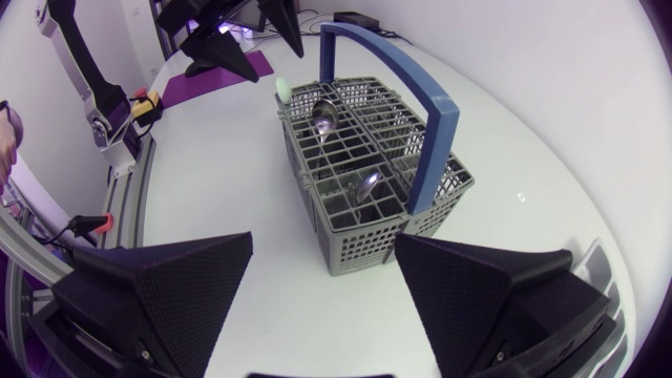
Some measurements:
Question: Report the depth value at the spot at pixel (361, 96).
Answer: 28.1 centimetres

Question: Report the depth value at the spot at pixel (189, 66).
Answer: 63.9 centimetres

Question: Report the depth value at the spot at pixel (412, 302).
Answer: 23.3 centimetres

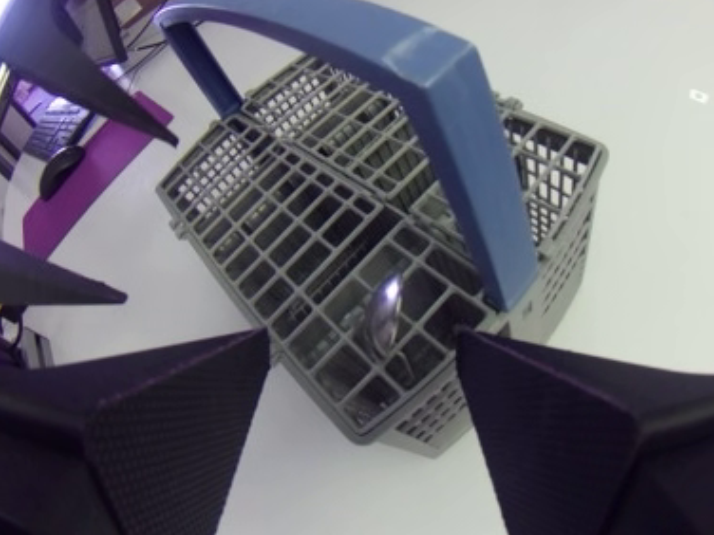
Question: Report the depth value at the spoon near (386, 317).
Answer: 13.0 centimetres

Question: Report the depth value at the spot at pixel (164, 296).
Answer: 38.3 centimetres

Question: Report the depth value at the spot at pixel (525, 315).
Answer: 14.7 centimetres

